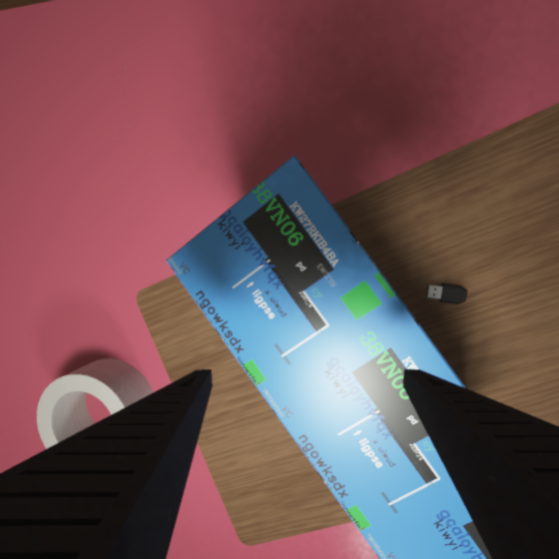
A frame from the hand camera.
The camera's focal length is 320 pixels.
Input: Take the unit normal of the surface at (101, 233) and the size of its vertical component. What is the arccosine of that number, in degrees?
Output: 0°
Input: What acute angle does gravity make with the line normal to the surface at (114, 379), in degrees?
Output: 90°
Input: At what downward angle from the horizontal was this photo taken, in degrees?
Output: 79°
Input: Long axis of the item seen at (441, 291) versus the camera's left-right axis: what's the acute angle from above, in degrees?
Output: 6°
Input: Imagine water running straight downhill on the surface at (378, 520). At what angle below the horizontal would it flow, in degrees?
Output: 0°
